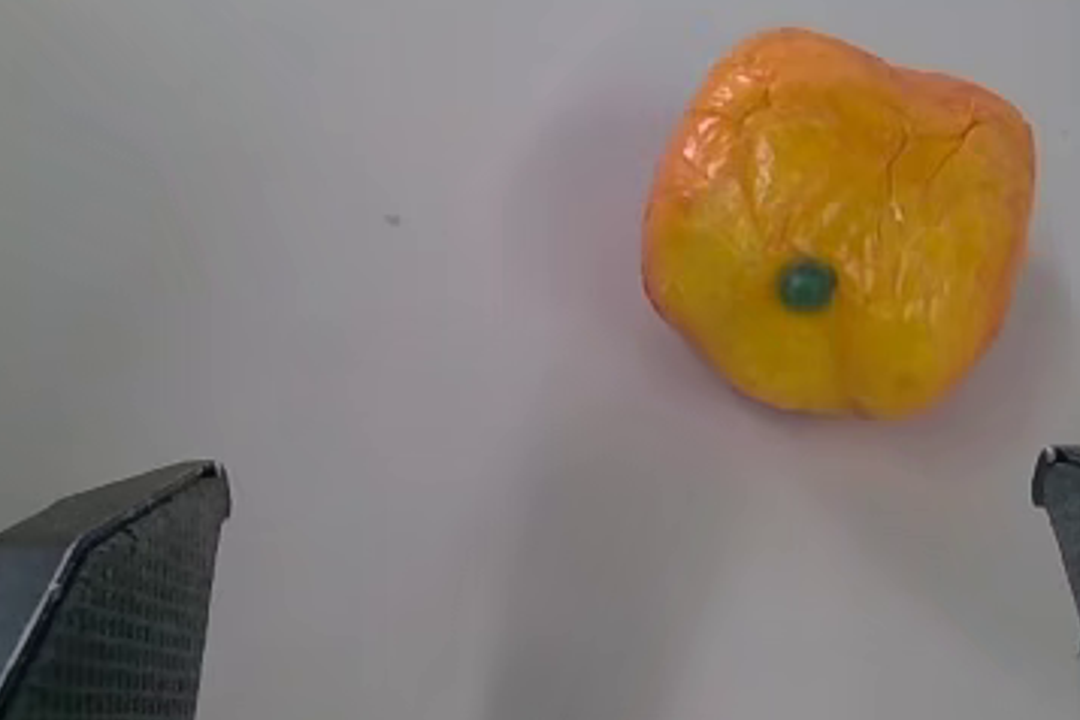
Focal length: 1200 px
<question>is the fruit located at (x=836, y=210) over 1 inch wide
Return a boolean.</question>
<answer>True</answer>
